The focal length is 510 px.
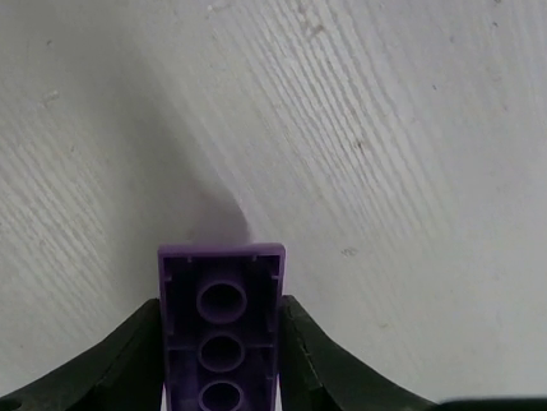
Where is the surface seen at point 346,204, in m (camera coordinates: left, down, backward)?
(-0.022, 0.000, -0.158)

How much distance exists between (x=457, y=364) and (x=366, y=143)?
95 mm

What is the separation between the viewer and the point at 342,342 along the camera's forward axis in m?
0.176

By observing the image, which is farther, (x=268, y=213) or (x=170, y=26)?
(x=268, y=213)

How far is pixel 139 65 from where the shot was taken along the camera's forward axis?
0.439 ft

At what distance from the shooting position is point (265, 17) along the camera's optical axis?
0.136 m

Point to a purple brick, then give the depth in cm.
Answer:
[219,349], 13.6 cm

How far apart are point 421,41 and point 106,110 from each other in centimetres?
8.9

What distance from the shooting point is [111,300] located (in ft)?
0.508

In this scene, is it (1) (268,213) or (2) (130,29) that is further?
(1) (268,213)

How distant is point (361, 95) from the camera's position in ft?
0.484

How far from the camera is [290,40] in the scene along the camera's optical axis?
0.139m

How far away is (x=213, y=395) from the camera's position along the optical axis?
0.454 feet

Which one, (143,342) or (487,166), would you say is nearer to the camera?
(143,342)

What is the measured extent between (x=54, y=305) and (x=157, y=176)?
53 millimetres

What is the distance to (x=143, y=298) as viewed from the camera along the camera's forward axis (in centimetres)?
15.7

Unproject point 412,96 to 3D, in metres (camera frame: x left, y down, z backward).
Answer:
(-0.040, -0.031, -0.151)

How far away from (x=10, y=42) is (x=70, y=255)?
0.061m
